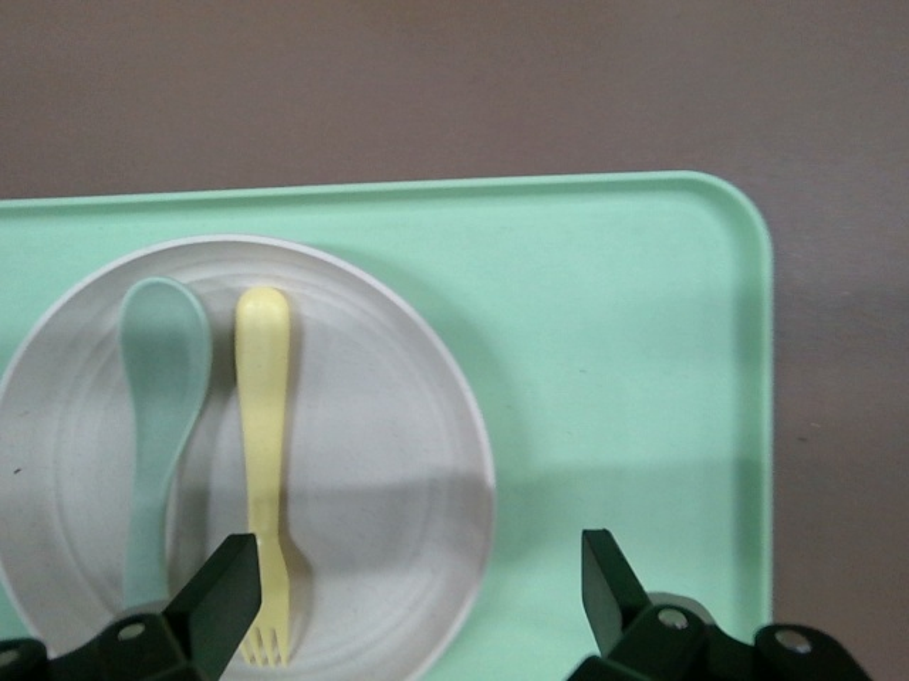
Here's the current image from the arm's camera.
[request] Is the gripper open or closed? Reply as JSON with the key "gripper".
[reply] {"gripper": "open"}
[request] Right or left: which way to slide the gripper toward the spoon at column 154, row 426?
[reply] Left.
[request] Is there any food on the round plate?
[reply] No, the plate has no food on it, only utensils.
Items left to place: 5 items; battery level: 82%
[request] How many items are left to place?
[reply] 5 items
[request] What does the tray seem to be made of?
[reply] The tray seems to be made of plastic.
